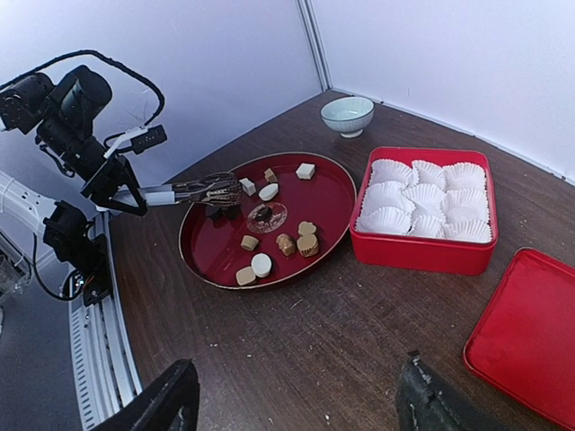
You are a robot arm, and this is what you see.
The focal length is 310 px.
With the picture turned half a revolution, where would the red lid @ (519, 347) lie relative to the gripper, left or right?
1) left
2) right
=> 1
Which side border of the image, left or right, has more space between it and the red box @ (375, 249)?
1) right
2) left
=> 2
